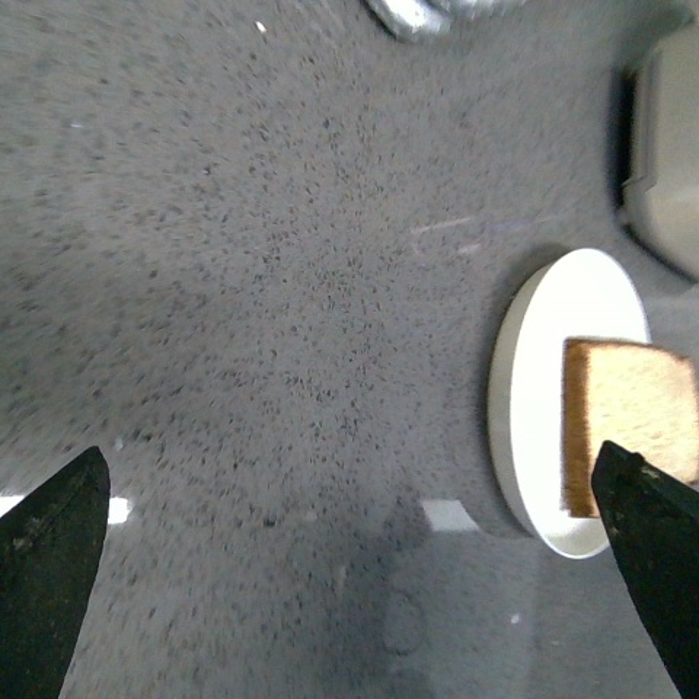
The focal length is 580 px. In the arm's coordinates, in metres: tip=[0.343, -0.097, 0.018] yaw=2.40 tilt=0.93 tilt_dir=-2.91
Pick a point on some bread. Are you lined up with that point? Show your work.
Bread: at (629, 393)
Going straight down, the gripper lands at: (119, 465)
Offset right in the image: about 0.305 m
Offset up in the image: about 0.050 m
Image right, in the arm's axes = (cos(yaw), sin(yaw)) = (cos(2.40), sin(2.40)) = (-0.737, 0.675)
Image up, in the arm's axes = (-sin(yaw), cos(yaw)) = (-0.675, -0.737)
Move = offset right * image right + offset up * image up = 0.305 * (-0.737, 0.675) + 0.050 * (-0.675, -0.737) = (-0.259, 0.169) m
Target = tip + move = (0.343, -0.097) + (-0.259, 0.169) = (0.084, 0.072) m
Length of the move = sqrt((-0.259)^2 + 0.169^2) = 0.309 m
Lined up (within 0.02 m)? 0.309 >= 0.02, so no
